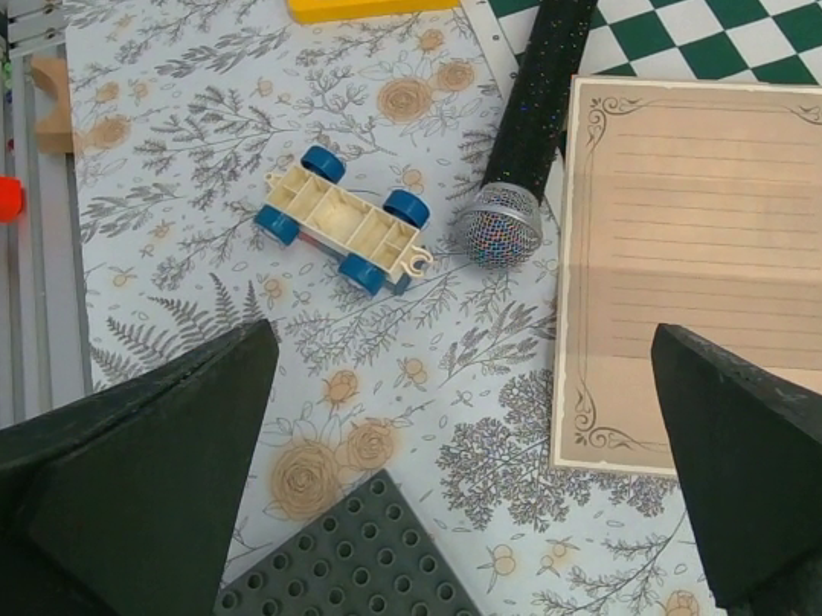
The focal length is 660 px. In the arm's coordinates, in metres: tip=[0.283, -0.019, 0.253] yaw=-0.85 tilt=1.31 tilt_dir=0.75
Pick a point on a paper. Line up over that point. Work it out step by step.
Paper: at (712, 223)
Where the gripper would land: (502, 472)
Gap right in the picture ≈ 0.137 m
Gap up in the picture ≈ 0.148 m
Picture right, in the arm's axes = (cos(yaw), sin(yaw)) = (cos(-0.85), sin(-0.85)) = (0.660, -0.751)
Picture up, in the arm's axes = (-sin(yaw), cos(yaw)) = (0.751, 0.660)
Move = gap right × picture right + gap up × picture up = 0.137 × (0.660, -0.751) + 0.148 × (0.751, 0.660) = (0.202, -0.005) m
New position = tip + move = (0.283, -0.019) + (0.202, -0.005) = (0.485, -0.024) m
Length of the move = √(0.202² + (-0.005)²) = 0.202 m
Lined up before the move (within 0.02 m)? 0.202 ≥ 0.02, so no
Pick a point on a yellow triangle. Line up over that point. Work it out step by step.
Yellow triangle: at (371, 2)
Where the gripper would land: (502, 472)
Gap right in the picture ≈ -0.091 m
Gap up in the picture ≈ 0.339 m
Picture right, in the arm's axes = (cos(yaw), sin(yaw)) = (cos(-0.85), sin(-0.85)) = (0.660, -0.751)
Picture up, in the arm's axes = (-sin(yaw), cos(yaw)) = (0.751, 0.660)
Move = gap right × picture right + gap up × picture up = -0.091 × (0.660, -0.751) + 0.339 × (0.751, 0.660) = (0.195, 0.292) m
New position = tip + move = (0.283, -0.019) + (0.195, 0.292) = (0.478, 0.273) m
Length of the move = √(0.195² + 0.292²) = 0.351 m
Lined up before the move (within 0.02 m)? 0.351 ≥ 0.02, so no
